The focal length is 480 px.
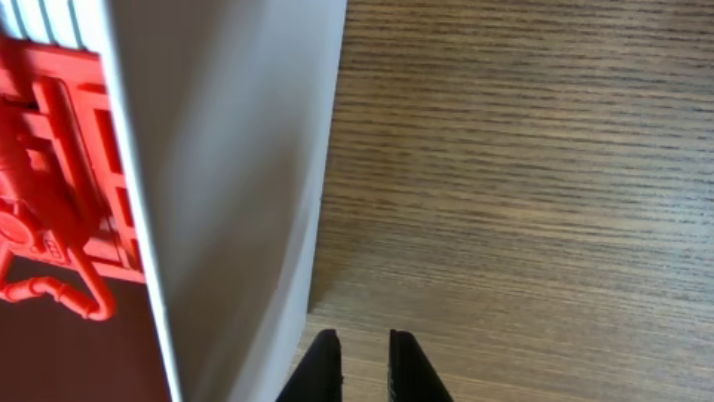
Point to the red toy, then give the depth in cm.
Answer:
[18,132], 6.8 cm

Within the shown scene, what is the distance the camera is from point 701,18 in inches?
4.13

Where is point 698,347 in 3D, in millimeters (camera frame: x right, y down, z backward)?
(120, 52, -168)

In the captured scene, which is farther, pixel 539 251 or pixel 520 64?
pixel 539 251

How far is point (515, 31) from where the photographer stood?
0.379 ft

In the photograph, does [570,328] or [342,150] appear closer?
[342,150]

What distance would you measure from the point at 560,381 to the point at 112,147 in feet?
0.623

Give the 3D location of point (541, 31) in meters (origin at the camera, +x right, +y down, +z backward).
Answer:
(0.045, -0.041, -0.114)

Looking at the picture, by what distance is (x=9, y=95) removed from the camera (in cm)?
6.7

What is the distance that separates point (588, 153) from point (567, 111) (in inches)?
0.58

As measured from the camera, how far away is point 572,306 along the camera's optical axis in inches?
6.61

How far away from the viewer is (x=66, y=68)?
0.062 metres

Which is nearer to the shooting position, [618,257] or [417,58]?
[417,58]

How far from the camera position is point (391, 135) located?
0.463ft

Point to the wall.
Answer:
(239, 132)

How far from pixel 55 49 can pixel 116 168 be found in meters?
0.018

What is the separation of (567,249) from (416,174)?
0.180 feet

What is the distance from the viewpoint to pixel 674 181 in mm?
131

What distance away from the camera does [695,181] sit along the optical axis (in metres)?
0.130
